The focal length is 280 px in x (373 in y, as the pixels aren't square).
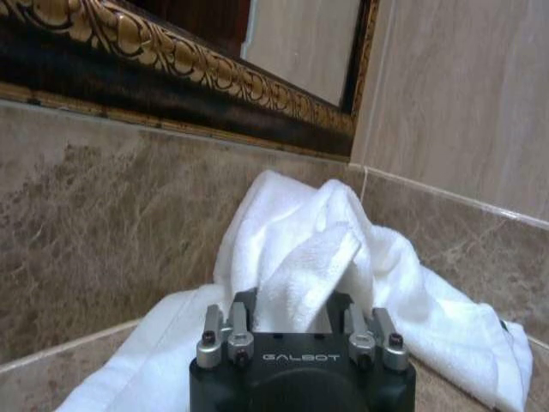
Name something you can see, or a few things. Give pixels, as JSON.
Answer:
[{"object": "white towel", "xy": [317, 257]}]

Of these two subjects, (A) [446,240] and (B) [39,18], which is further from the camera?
(A) [446,240]

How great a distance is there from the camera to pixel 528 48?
39.8 cm

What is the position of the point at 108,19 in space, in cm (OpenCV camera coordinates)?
(-9.9, -8.3, 16.2)

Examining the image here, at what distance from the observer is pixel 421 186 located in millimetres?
472

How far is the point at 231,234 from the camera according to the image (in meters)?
0.276

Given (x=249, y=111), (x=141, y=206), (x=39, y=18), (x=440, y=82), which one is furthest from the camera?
(x=440, y=82)

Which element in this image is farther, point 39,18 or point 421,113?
point 421,113

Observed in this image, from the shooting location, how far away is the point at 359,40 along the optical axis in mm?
414

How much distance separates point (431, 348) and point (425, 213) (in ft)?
0.786

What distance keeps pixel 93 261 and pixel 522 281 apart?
511 mm

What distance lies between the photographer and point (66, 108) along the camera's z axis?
0.537ft

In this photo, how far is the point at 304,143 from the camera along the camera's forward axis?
35.0 centimetres

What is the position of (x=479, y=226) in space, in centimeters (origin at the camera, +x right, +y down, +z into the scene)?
(30.4, 1.9, 42.0)

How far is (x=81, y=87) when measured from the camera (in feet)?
0.544

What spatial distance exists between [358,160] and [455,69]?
186 millimetres

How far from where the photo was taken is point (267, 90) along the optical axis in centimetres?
26.9

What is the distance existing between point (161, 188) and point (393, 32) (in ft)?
1.569
